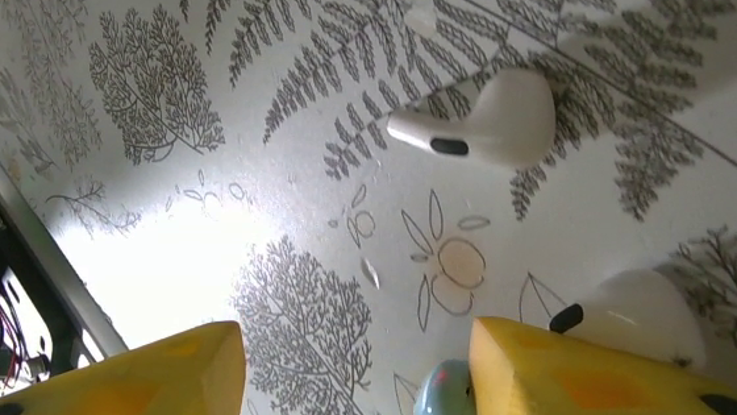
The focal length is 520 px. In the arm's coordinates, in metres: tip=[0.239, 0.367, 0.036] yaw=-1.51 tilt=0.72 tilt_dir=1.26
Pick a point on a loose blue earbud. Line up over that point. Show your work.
Loose blue earbud: at (444, 409)
Going straight down, the gripper lands at: (425, 295)
Gap right in the image ~ 0.009 m
Gap up in the image ~ -0.020 m
Image right, in the arm's axes = (cos(yaw), sin(yaw)) = (cos(-1.51), sin(-1.51)) = (0.061, -0.998)
Image up, in the arm's axes = (-sin(yaw), cos(yaw)) = (0.998, 0.061)
Move = gap right * image right + gap up * image up = 0.009 * (0.061, -0.998) + (-0.020) * (0.998, 0.061) = (-0.019, -0.010) m
Goal = tip + move = (0.239, 0.367) + (-0.019, -0.010) = (0.220, 0.357) m
Distance to move = sqrt((-0.019)**2 + (-0.010)**2) = 0.021 m
Lined up already (within 0.02 m)? 0.021 >= 0.02, so no
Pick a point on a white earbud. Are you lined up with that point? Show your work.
White earbud: at (486, 120)
Going straight down, the gripper lands at: (425, 295)
Gap right in the image ~ 0.019 m
Gap up in the image ~ 0.041 m
Image right, in the arm's axes = (cos(yaw), sin(yaw)) = (cos(-1.51), sin(-1.51)) = (0.061, -0.998)
Image up, in the arm's axes = (-sin(yaw), cos(yaw)) = (0.998, 0.061)
Move = gap right * image right + gap up * image up = 0.019 * (0.061, -0.998) + 0.041 * (0.998, 0.061) = (0.042, -0.016) m
Goal = tip + move = (0.239, 0.367) + (0.042, -0.016) = (0.281, 0.351) m
Distance to move = sqrt(0.042**2 + (-0.016)**2) = 0.045 m
Lined up (within 0.02 m)? 0.045 >= 0.02, so no
